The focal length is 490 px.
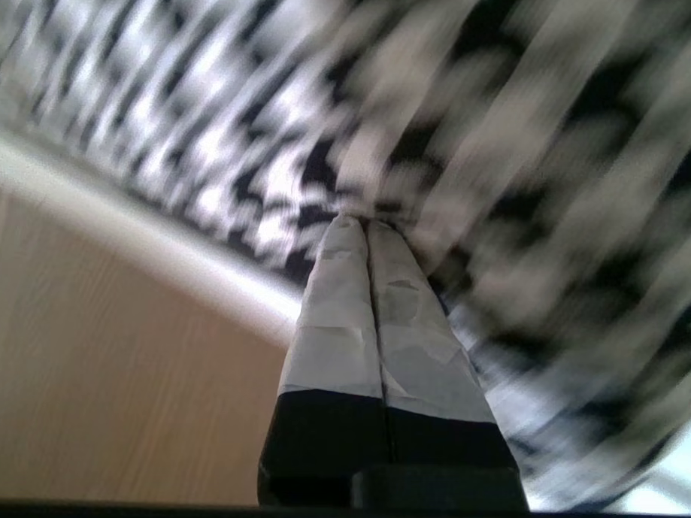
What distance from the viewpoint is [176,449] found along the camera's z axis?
0.355m

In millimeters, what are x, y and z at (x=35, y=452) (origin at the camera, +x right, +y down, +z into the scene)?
(-254, 159, 380)

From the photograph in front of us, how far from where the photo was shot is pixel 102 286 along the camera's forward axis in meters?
0.343

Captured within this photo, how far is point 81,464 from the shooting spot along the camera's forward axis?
1.224 ft

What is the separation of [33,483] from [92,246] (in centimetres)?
21.6

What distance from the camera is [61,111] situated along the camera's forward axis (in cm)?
23.9

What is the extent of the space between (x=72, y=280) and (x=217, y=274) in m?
0.171

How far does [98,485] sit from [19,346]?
0.128 meters

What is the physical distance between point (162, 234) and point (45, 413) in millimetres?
233

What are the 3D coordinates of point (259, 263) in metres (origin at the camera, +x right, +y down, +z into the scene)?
(-0.044, 0.002, 0.244)

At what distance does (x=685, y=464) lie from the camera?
0.223 meters

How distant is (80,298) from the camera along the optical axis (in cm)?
34.8

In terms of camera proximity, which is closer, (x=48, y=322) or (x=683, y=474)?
(x=683, y=474)

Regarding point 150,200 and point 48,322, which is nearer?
point 150,200

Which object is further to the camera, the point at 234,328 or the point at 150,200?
the point at 234,328

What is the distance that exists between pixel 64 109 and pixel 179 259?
0.314 feet

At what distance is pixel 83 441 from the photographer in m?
0.369

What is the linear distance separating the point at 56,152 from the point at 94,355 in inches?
6.54

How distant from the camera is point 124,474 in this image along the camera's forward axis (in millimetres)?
367

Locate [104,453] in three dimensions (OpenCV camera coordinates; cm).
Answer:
(-18.9, 15.3, 36.7)

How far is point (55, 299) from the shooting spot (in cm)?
35.1
